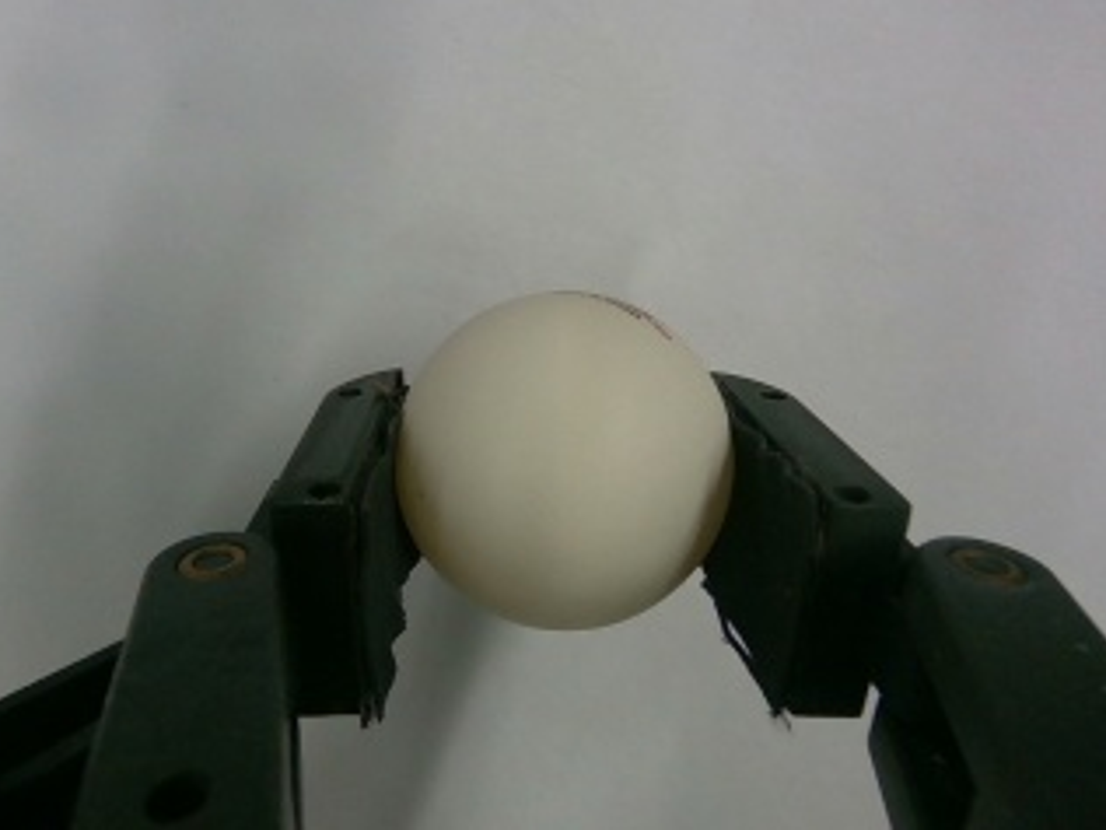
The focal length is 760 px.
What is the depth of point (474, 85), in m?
0.15
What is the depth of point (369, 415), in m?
0.08
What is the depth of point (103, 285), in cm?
14.0
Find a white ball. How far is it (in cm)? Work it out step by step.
Location: (561, 457)
Edges: (565, 295), (565, 628)
Apparent size = 628 − 295 = 333 px
Real size ≈ 3.3 cm
Depth = focal length × real size / apparent size = 760 × 3.3 / 333 = 7.5 cm
